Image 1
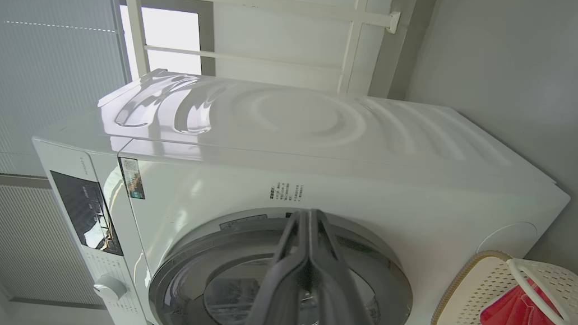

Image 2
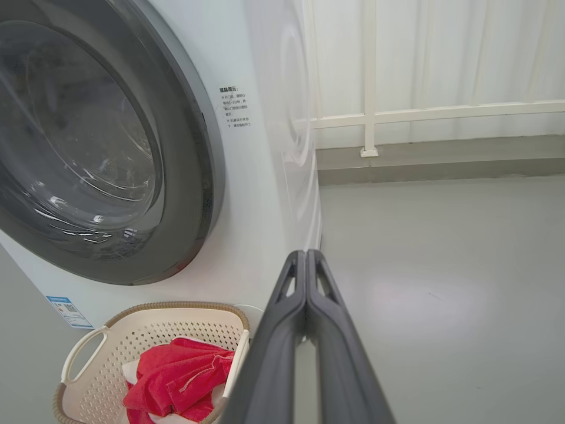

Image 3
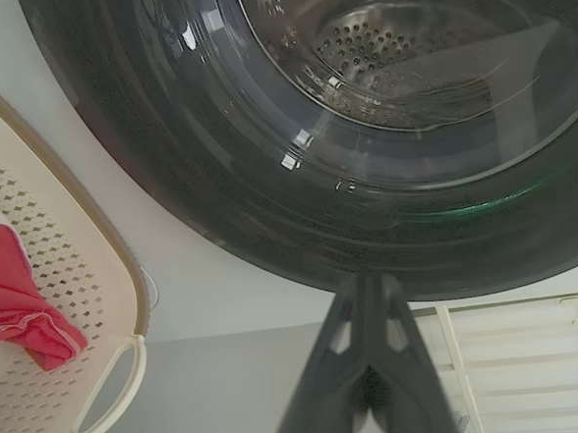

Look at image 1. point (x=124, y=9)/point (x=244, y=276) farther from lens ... Point (x=124, y=9)
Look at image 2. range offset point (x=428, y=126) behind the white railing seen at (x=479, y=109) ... 0.167 metres
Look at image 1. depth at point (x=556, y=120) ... 0.477 metres
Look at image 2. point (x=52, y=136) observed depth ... 0.486 metres
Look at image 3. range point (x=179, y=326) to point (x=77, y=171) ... 0.185 metres
